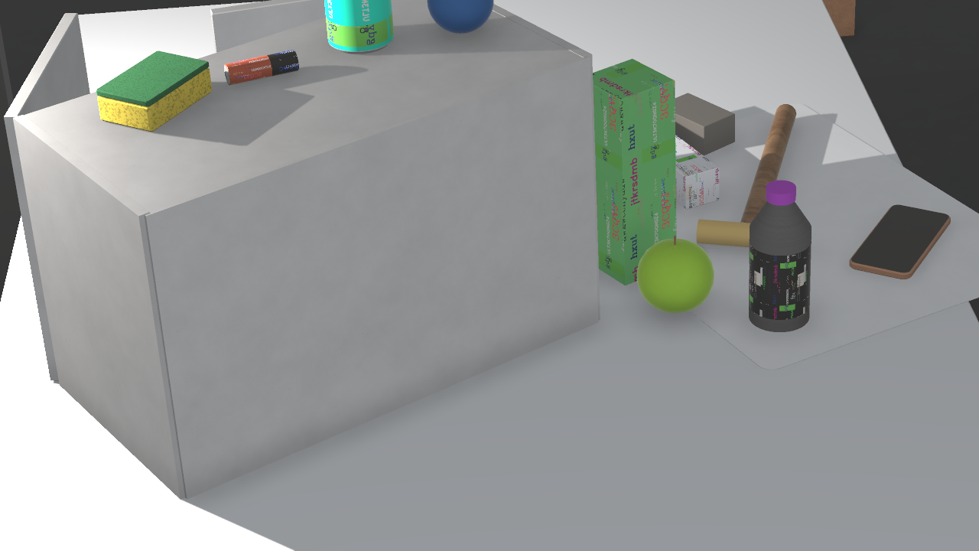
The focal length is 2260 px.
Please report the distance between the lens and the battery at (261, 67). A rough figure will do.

about 7 ft

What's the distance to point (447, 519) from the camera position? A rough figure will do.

about 7 ft

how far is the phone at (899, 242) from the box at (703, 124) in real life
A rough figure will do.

about 1 ft

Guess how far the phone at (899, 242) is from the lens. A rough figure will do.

about 8 ft

